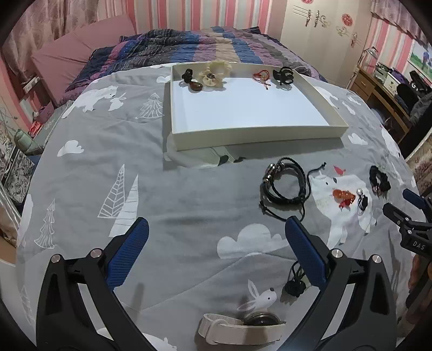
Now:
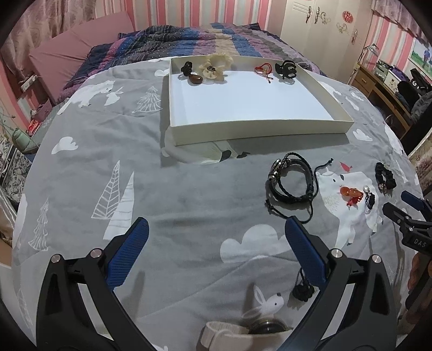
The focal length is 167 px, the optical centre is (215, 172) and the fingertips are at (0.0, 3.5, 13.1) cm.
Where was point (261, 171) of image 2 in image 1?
[256, 175]
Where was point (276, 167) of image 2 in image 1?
[270, 171]
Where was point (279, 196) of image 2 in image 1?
[272, 198]
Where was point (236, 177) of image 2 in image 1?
[233, 180]
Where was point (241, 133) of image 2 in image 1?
[238, 139]
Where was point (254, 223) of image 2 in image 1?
[249, 222]
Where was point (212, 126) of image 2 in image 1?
[211, 133]
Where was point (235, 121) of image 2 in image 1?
[233, 128]
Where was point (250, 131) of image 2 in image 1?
[246, 137]
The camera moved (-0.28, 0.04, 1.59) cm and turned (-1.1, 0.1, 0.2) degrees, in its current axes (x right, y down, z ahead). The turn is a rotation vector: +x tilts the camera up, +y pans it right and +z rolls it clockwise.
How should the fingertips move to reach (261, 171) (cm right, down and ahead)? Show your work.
Same point in image 1: (256, 175)
Lens distortion: small
With the camera's turn undone = (256, 175) rotated by (1.1, -0.1, -0.2) degrees = (256, 172)
Disparity in x = 256 − 261 = -5 px, too small to triangulate
Depth by eye ≈ 19.4 cm
Right of the camera ≈ 5.5 cm
Down from the camera ≈ -0.1 cm
From the fingertips = (right, down, depth) − fingertips = (5.5, -0.1, 19.4) − (0.0, 3.5, 13.1) = (5.5, -3.6, 6.3) cm
Between the fingers? no
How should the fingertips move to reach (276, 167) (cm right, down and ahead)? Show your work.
Same point in image 1: (270, 171)
Lens distortion: small
With the camera's turn undone = (270, 171) rotated by (1.1, -0.1, -0.2) degrees = (270, 168)
Disparity in x = 270 − 276 = -6 px, too small to triangulate
Depth by eye ≈ 18.4 cm
Right of the camera ≈ 7.0 cm
Down from the camera ≈ -0.6 cm
From the fingertips = (right, down, depth) − fingertips = (7.0, -0.6, 18.4) − (0.0, 3.5, 13.1) = (7.0, -4.1, 5.3) cm
Between the fingers? no
